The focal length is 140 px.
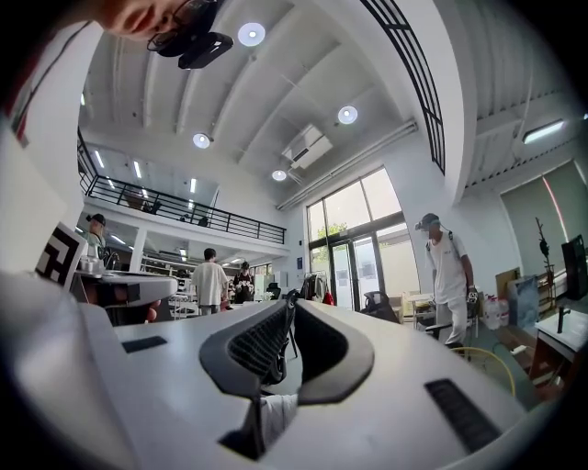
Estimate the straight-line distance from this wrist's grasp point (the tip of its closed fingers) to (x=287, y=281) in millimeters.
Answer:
5920

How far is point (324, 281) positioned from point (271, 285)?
1678 mm

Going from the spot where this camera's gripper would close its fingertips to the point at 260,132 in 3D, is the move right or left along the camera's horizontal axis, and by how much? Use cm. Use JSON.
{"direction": "left", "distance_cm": 115.6}

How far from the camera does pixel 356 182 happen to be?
4405 millimetres

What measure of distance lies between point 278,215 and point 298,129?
3.66 m

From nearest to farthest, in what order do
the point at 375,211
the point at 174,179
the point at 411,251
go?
the point at 411,251 → the point at 375,211 → the point at 174,179

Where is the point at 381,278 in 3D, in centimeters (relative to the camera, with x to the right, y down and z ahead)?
(239.8, 124.0, 334.1)

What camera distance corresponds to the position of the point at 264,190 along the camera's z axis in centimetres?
622.0

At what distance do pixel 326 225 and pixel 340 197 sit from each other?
112.9 centimetres

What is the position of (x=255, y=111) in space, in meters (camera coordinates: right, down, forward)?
(-1.225, -3.904, 3.504)

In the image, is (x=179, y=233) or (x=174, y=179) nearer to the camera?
(x=179, y=233)

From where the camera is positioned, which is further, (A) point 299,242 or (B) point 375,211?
(A) point 299,242

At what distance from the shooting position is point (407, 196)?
9.647ft

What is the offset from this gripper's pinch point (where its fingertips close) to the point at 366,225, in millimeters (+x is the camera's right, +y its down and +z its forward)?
(2171, -298, 3795)

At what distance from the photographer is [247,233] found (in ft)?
17.59

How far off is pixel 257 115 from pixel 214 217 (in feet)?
12.73

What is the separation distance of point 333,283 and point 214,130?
6.68m

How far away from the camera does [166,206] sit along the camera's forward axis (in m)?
3.79

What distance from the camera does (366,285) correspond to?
363.2 centimetres

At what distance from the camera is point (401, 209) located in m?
3.03

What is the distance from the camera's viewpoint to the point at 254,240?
522.6 centimetres

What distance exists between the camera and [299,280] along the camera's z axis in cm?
516.3

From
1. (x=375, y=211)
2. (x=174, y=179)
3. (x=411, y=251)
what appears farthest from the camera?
(x=174, y=179)

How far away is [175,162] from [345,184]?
22.142ft

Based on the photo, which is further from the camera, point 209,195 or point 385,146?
point 209,195

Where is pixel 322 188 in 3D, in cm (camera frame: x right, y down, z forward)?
(106.5, -172.3, 512.3)

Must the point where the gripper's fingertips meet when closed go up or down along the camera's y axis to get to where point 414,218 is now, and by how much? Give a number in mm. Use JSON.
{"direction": "up", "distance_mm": 432}
